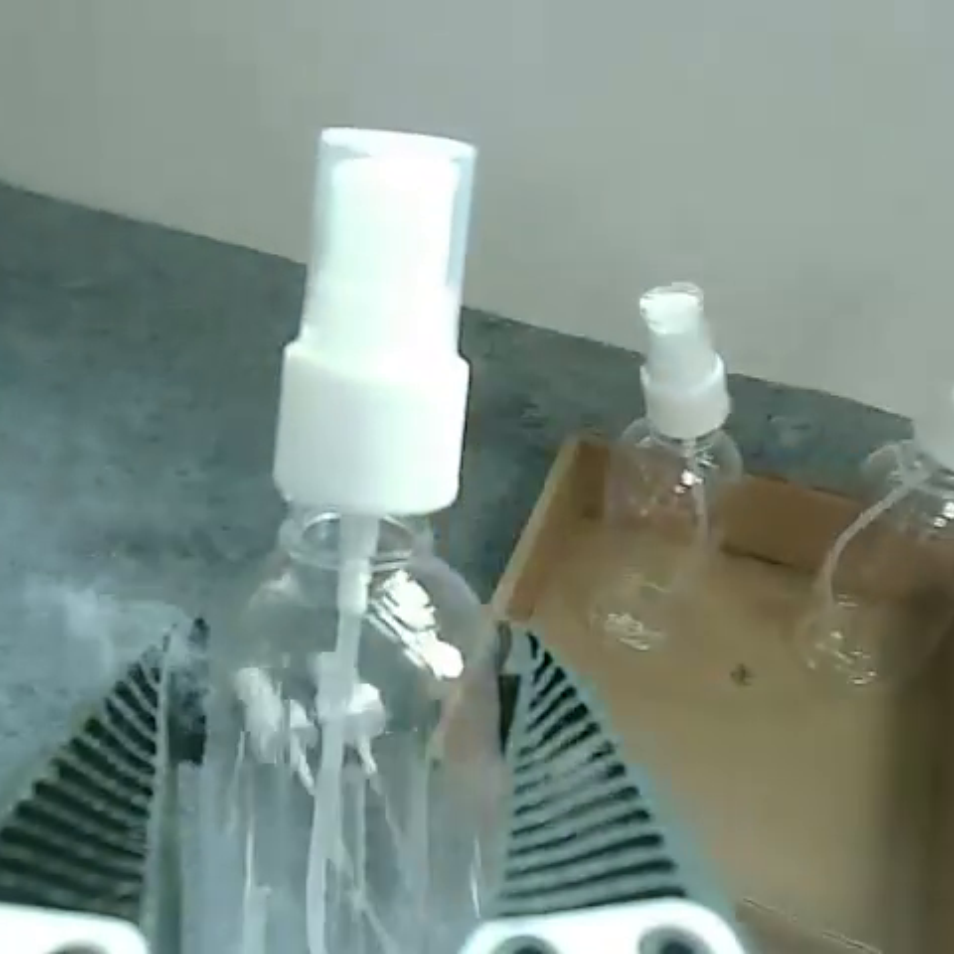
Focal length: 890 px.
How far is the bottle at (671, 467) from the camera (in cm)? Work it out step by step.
Physical size ≈ 3.8 cm
Edges: (613, 456), (738, 480)
Apparent size = √((738 - 613)² + (480 - 456)²) = 127 px
Depth = focal length · physical size / apparent size = 890 · 3.8 / 127 = 26.6 cm
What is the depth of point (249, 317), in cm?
49.0
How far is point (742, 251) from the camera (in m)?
0.387
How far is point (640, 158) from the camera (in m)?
0.381
